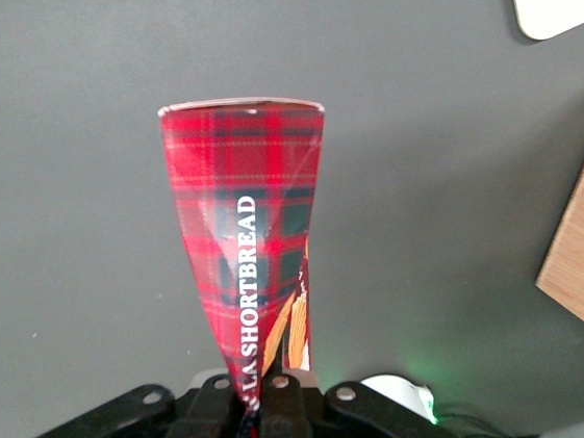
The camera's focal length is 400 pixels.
Distance, the point at [162, 16] to the box at [248, 246] (centimeters)?
Answer:
48.7 centimetres.
How far is the box at [248, 246] from where the picture was taken (centimeters)?
Answer:
10.0 centimetres.
What depth does the camera see the point at [31, 279] at (centimeters)?
Answer:
59.4 centimetres.
What's the spatial distance between the point at [66, 341] and the point at [142, 116] (centimeters)?
Answer:
38.5 centimetres.
How far does the camera sit from the point at [66, 341] (centimeters)?
Answer:
63.5 centimetres.
From the camera, how far is the point at [162, 16] (centimeters)?
Answer:
48.8 centimetres.
Let me know the depth of the point at [142, 116]. Use centimeters.
Answer:
52.6 centimetres.
how far away is the point at [107, 260] from the camera in this shot
Use centimeters.
Answer:
59.3 centimetres.
